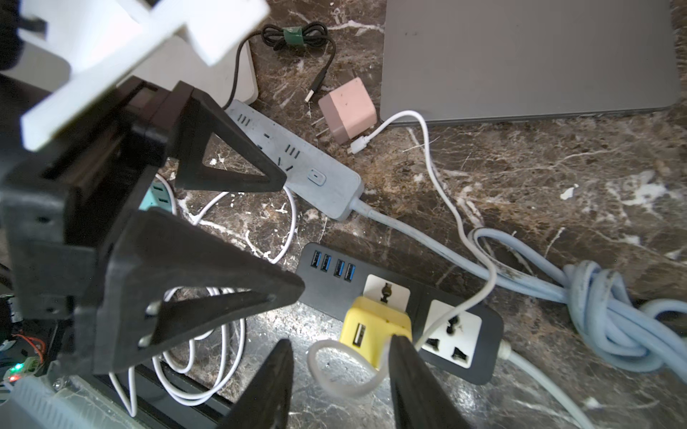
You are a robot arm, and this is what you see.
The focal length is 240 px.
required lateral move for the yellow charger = Right.
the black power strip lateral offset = Left 0.005 metres.
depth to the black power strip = 0.199 metres.
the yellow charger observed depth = 0.143 metres.
